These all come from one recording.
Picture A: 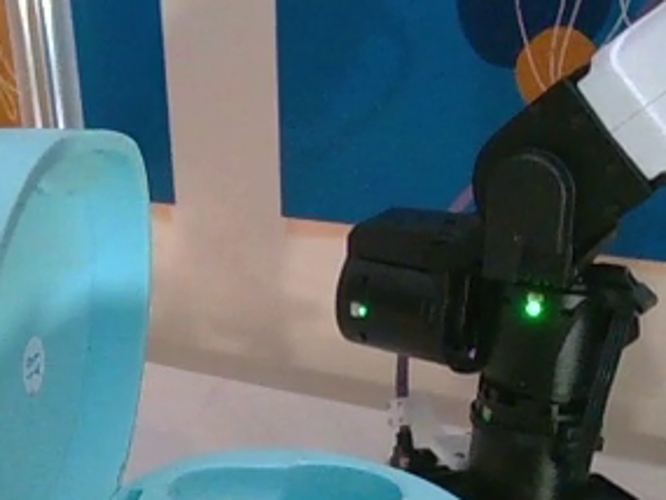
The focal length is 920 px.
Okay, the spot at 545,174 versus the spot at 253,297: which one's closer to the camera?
The spot at 545,174
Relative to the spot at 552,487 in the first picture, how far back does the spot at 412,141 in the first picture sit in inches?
Around 13 inches
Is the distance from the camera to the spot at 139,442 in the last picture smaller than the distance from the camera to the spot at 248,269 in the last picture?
Yep
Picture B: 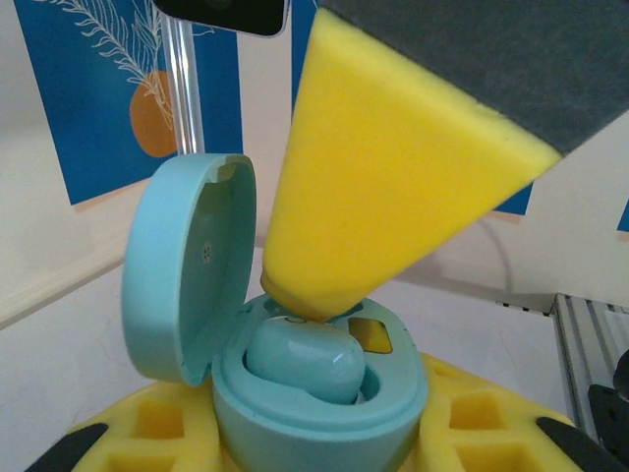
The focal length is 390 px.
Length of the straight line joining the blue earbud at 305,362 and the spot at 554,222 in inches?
Around 26 inches
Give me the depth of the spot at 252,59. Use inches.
Around 28 inches
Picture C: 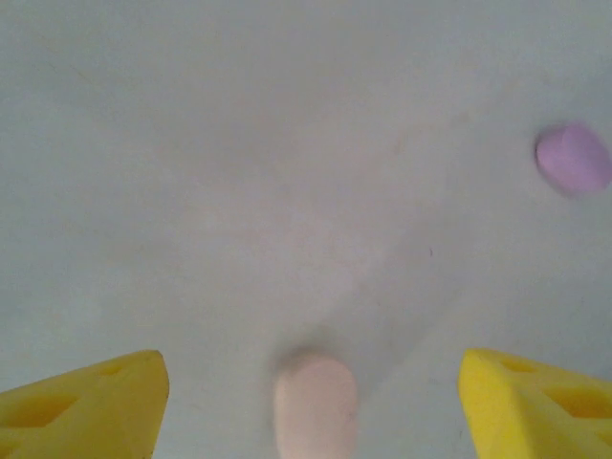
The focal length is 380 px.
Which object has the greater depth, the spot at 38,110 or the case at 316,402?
The case at 316,402
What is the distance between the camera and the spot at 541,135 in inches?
Around 12 inches
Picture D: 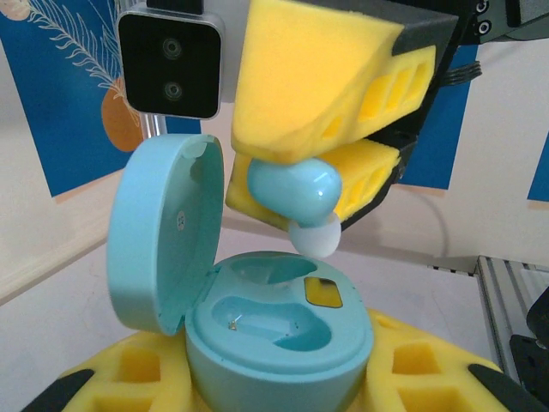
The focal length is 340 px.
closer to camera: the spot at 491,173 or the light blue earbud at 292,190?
The light blue earbud at 292,190
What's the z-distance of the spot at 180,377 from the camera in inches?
Around 3 inches
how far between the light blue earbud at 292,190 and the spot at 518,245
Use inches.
Around 28 inches
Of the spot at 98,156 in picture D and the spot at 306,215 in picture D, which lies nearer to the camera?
The spot at 306,215 in picture D
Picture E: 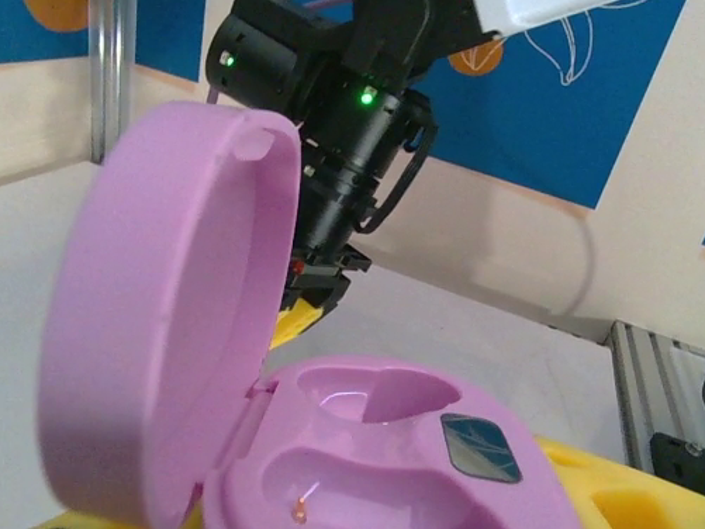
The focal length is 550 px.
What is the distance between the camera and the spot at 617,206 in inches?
Around 24 inches
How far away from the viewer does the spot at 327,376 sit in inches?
Around 3 inches
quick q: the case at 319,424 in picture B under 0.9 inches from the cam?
Nope
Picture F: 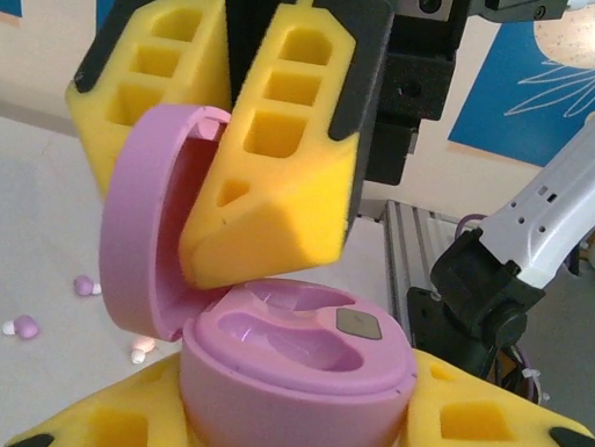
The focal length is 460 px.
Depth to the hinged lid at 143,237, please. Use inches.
Around 3 inches
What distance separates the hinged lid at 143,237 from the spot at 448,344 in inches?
Around 17 inches
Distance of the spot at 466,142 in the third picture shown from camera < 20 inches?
Yep
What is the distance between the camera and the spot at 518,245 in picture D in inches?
Around 24 inches
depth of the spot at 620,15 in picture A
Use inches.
Around 26 inches
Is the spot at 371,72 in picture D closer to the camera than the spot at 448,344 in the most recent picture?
Yep
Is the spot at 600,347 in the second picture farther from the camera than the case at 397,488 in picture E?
Yep
